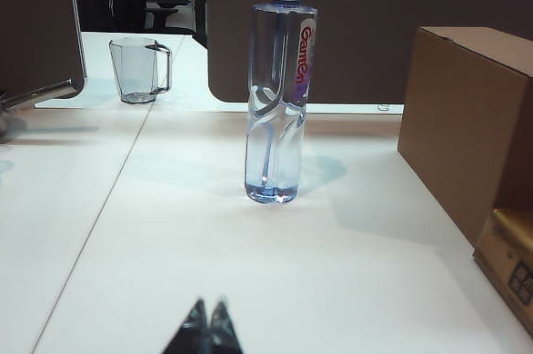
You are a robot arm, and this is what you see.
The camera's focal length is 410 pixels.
<question>How far in the gripper's pointing direction does the box at column 467, row 121 lie beyond the fingertips? I need it in cm.</question>
<answer>~31.0 centimetres</answer>
<question>Operator question: is the box at column 467, row 121 to the gripper's left in this view? Return a boolean.</question>
<answer>False</answer>
